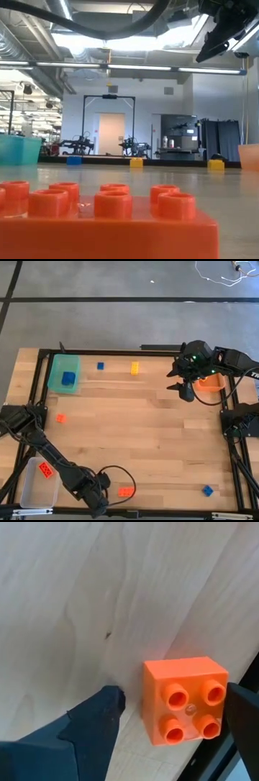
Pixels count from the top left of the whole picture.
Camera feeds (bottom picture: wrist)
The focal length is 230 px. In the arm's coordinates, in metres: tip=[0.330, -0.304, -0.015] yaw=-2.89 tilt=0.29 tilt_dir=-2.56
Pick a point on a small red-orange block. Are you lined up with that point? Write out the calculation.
Small red-orange block: pixel (185, 700)
Spot straight below the gripper: (168, 694)
Offset right in the image ~ -0.002 m
Offset up in the image ~ 0.008 m, ignoring height (the point only appears below the landing spot because of the viewpoint)
Image right, in the arm's axes = (cos(yaw), sin(yaw)) = (cos(-2.89), sin(-2.89)) = (-0.969, -0.249)
Image up, in the arm's axes = (-sin(yaw), cos(yaw)) = (0.249, -0.969)
Move = offset right * image right + offset up * image up = -0.002 * (-0.969, -0.249) + 0.008 * (0.249, -0.969) = (0.004, -0.007) m
Target = tip + move = (0.330, -0.304) + (0.004, -0.007) = (0.334, -0.311) m
Length of the move = sqrt(0.004**2 + (-0.007)**2) = 0.008 m
Lined up (within 0.02 m)? 0.008 < 0.02, so yes
